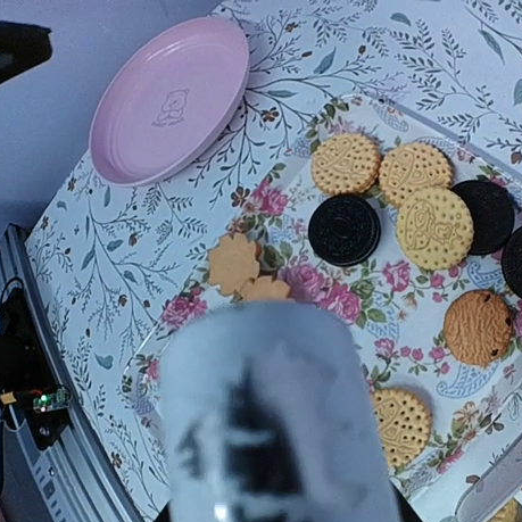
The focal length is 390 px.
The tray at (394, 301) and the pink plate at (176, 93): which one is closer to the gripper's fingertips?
the tray
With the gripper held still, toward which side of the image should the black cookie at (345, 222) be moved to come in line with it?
left
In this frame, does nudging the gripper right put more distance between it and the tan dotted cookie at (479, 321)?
no
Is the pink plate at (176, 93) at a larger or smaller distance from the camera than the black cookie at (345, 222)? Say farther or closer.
farther
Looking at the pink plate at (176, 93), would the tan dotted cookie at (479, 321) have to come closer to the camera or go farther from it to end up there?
farther
